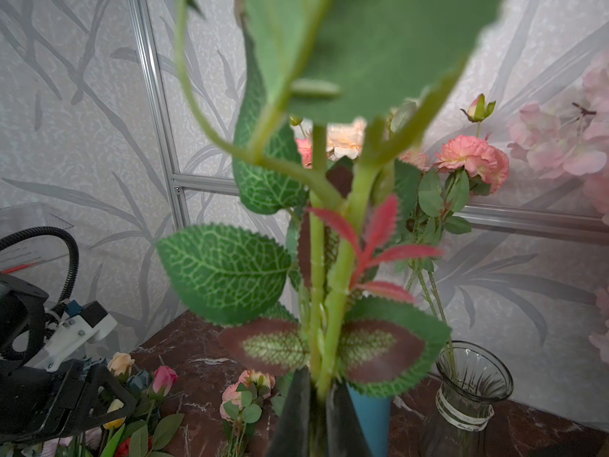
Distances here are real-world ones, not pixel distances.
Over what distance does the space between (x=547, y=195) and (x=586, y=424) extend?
1.484ft

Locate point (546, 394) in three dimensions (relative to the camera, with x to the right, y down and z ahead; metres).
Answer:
(0.521, 0.334, 0.525)

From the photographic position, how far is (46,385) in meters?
0.295

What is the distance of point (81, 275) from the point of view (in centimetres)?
65.3

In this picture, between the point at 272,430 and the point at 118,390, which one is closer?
the point at 118,390

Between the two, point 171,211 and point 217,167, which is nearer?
point 217,167

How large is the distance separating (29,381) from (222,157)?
0.551m

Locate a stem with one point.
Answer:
(316, 253)

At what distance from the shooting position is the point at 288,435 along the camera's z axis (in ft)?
0.207

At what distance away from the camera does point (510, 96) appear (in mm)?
407

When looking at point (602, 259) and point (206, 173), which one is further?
point (206, 173)

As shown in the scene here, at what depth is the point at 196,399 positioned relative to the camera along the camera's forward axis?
581 millimetres

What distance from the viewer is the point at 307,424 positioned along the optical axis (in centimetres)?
6.7

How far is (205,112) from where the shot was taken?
0.697 meters

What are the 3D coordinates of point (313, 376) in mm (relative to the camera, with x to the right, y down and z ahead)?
(3, 44, 82)

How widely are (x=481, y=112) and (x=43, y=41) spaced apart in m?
0.824

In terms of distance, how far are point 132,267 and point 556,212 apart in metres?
0.991

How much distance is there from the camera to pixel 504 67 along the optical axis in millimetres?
400
